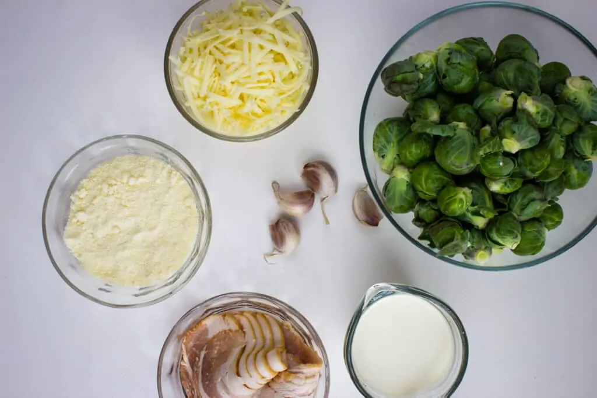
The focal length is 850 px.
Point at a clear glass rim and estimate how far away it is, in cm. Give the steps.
Pixel: (190, 266)
Endpoints: (44, 200), (208, 245)
Size in the image = sqrt((208 - 44)^2 + (245 - 200)^2) = 170 px
Physical size: about 11.4 cm
Depth = focal length * physical size / size in the image = 850 * 11.4 / 170 = 57.0 cm
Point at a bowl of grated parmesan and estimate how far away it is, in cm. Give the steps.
Pixel: (126, 221)
Endpoints: (120, 307), (132, 135)
Size in the image = sqrt((132 - 120)^2 + (307 - 135)^2) = 172 px
Physical size: about 11.5 cm
Depth = focal length * physical size / size in the image = 850 * 11.5 / 172 = 56.8 cm
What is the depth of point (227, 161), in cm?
58.1
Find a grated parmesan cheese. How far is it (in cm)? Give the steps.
Pixel: (132, 221)
Endpoints: (80, 264), (183, 179)
Size in the image = sqrt((183 - 80)^2 + (264 - 179)^2) = 134 px
Physical size: about 8.9 cm
Depth = focal length * physical size / size in the image = 850 * 8.9 / 134 = 56.5 cm
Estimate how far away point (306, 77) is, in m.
0.554
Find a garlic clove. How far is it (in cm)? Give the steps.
Pixel: (320, 181)
Endpoints: (315, 160), (329, 223)
Size in the image = sqrt((329 - 315)^2 + (223 - 160)^2) = 65 px
Physical size: about 4.3 cm
Depth = focal length * physical size / size in the image = 850 * 4.3 / 65 = 56.2 cm
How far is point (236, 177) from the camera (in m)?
0.581
